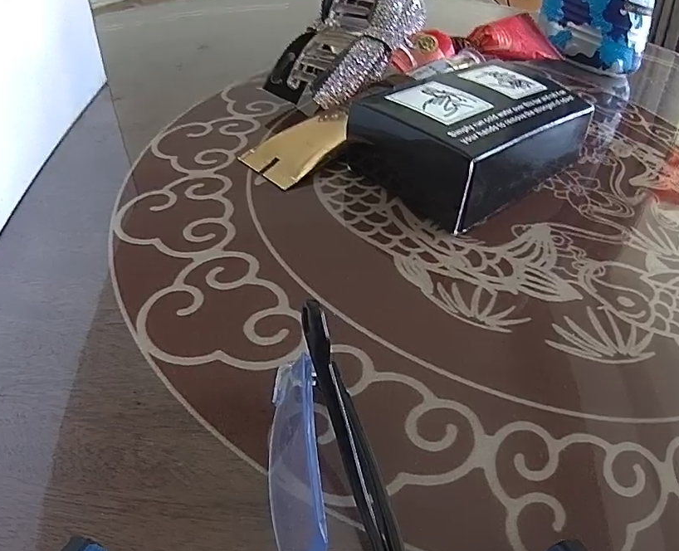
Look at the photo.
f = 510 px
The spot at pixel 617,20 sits 30.8 cm from the camera.
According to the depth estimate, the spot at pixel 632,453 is 12.6 cm from the camera.
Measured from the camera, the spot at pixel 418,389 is 13.9 cm away.
